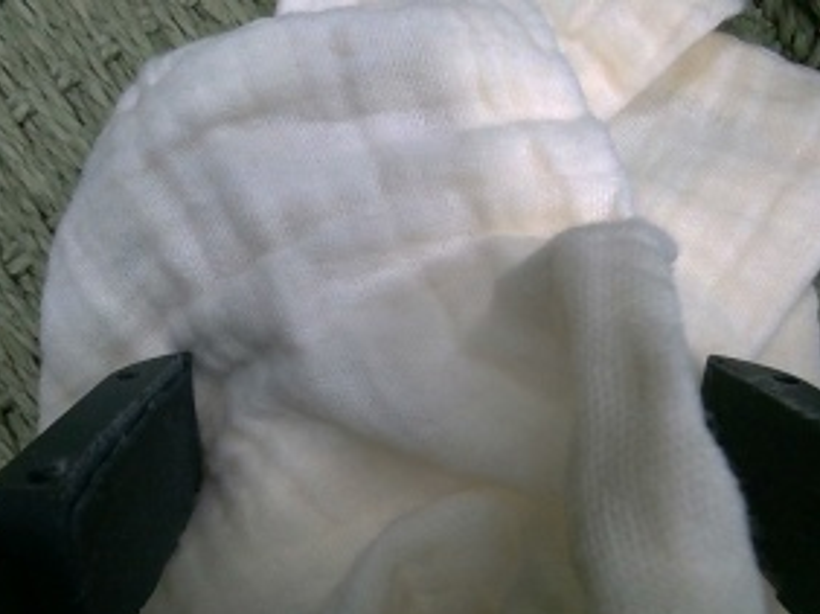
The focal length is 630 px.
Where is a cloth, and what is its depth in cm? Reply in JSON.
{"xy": [487, 202], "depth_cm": 8.5}
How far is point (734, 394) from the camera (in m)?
0.084
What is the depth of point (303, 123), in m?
0.090
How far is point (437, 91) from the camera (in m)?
0.086
